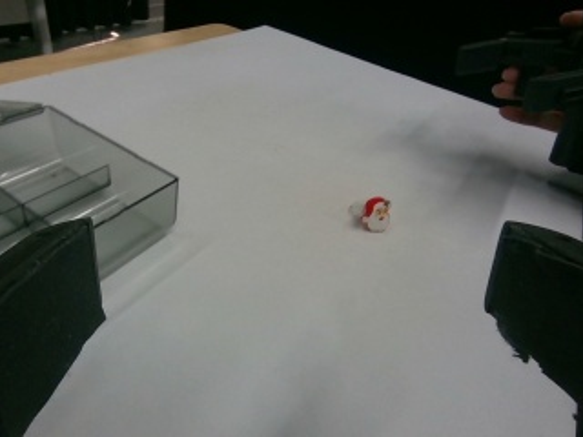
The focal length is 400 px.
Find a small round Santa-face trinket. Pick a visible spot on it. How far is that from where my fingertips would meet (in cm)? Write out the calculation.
Where the fingertips would meet: pixel (288, 245), depth ≈ 11.4 cm
Small round Santa-face trinket: pixel (372, 212), depth ≈ 28.4 cm
Ahead = object depth - fingertip depth = 28.4 - 11.4 = 17.0 cm
Right of the fingertips ≈ 7.5 cm
Down from the fingertips ≈ -1.2 cm
Straight-line distance = √(ahead² + right² + down²) = √(17.0² + 7.5² + (-1.2)²) = 18.6 cm
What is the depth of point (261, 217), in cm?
28.6
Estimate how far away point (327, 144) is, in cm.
38.7
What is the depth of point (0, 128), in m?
0.255
